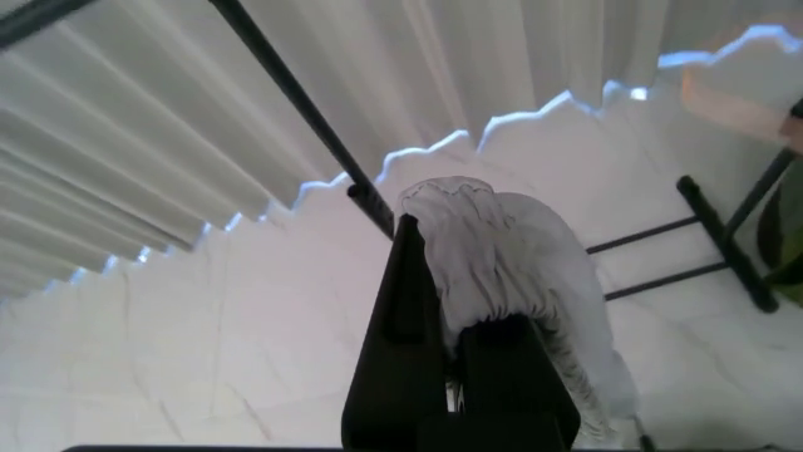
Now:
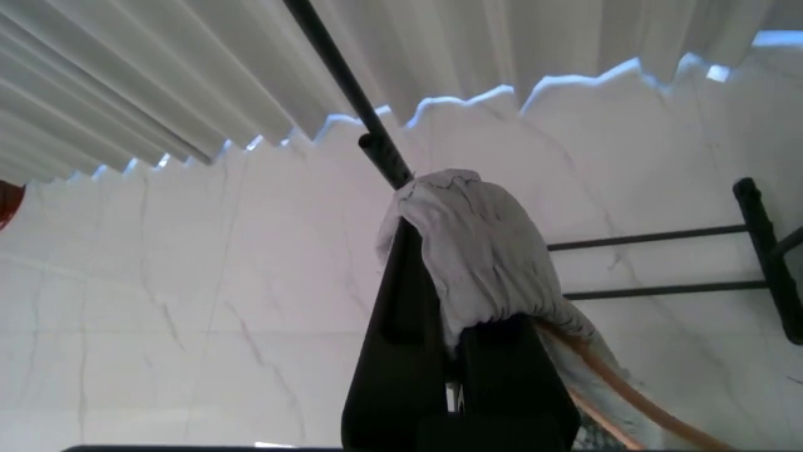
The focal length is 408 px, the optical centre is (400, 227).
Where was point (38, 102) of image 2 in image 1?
[14, 217]
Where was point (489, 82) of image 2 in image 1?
[445, 128]
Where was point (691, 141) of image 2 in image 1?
[631, 152]
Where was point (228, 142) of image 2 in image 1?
[208, 226]
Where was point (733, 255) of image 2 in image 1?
[691, 244]
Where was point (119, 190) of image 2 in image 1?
[100, 291]
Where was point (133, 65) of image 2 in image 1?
[110, 167]
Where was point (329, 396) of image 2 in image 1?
out of view
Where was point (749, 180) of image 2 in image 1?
[688, 177]
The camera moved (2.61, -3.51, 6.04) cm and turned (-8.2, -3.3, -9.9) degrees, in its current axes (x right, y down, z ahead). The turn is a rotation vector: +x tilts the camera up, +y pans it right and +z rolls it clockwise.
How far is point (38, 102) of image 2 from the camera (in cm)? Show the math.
Same point in image 1: (14, 217)
Lens distortion: too large to triangulate
Estimated depth ≈ 146.5 cm
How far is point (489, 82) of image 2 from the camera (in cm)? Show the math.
Same point in image 1: (445, 128)
Lens distortion: small
With the camera's turn undone = (445, 128) rotated by (8.2, 3.3, 9.9) degrees = (494, 75)
Parallax in y = 75 - 82 = -7 px, too small to triangulate
Estimated depth ≈ 137.8 cm
